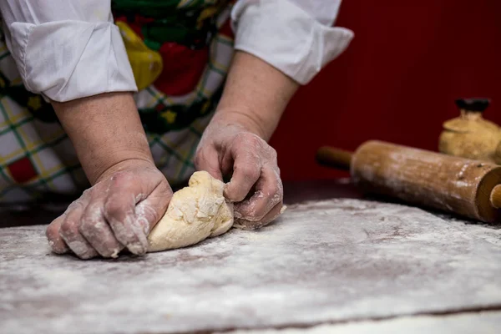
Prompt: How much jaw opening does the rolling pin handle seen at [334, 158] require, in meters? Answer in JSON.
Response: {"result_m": 0.03}

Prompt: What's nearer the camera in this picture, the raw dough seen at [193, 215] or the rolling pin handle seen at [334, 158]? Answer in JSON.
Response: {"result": "raw dough"}

